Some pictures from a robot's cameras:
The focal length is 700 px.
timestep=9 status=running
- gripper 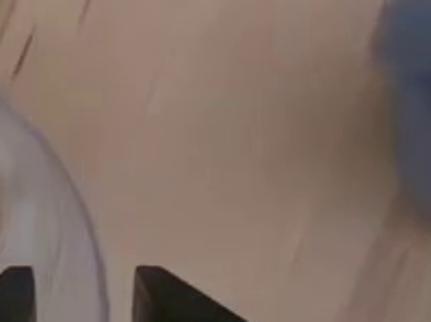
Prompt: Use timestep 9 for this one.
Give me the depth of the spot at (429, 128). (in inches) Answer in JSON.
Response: {"answer_in": 7.2}

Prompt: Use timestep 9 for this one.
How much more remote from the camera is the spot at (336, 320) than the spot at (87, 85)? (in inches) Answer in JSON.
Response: {"answer_in": 1.1}

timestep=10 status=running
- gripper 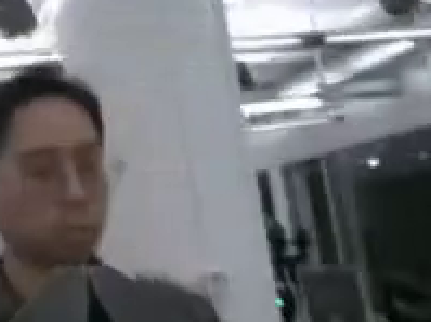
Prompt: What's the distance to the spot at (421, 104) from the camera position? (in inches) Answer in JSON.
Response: {"answer_in": 228.6}

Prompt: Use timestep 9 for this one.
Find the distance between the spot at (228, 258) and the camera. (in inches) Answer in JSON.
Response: {"answer_in": 7.5}

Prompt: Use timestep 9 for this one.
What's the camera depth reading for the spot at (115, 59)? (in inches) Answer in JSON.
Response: {"answer_in": 6.9}

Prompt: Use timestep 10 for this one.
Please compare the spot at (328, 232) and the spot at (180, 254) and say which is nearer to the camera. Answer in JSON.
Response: {"answer": "spot at (180, 254)"}

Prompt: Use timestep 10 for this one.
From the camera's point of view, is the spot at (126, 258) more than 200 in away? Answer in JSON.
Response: {"answer": false}

